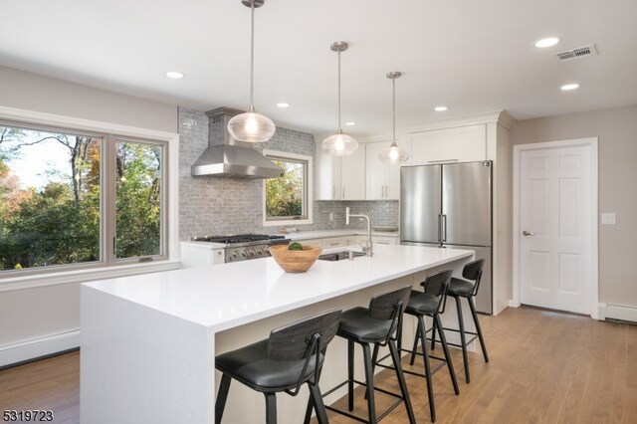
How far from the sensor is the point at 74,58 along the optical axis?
9.51ft

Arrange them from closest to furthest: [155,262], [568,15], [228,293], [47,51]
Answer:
[228,293] → [568,15] → [47,51] → [155,262]

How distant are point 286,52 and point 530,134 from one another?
3591 millimetres

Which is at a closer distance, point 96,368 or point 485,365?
point 96,368

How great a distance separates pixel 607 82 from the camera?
3.46 meters

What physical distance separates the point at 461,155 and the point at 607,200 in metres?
1.66

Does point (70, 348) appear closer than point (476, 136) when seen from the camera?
Yes

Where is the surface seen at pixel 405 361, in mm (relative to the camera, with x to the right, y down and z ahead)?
(729, 1253, 3268)

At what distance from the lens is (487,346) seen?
362cm

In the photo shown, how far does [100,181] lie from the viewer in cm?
377

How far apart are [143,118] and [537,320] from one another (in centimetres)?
480

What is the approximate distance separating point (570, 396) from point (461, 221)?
2380 millimetres

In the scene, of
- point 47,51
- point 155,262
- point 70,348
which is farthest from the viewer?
point 155,262

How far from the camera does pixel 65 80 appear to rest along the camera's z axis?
3.40m

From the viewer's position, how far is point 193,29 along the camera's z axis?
243cm

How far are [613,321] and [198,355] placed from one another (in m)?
4.82

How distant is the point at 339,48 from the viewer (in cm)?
269

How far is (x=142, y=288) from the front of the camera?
1903 millimetres

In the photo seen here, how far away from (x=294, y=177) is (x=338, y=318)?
4.21 meters

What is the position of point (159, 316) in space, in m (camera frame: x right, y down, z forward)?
(-0.62, 0.41, 1.53)

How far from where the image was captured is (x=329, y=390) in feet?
7.72

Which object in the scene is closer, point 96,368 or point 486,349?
point 96,368

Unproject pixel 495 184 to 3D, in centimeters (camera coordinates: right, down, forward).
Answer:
(207, -32, 458)
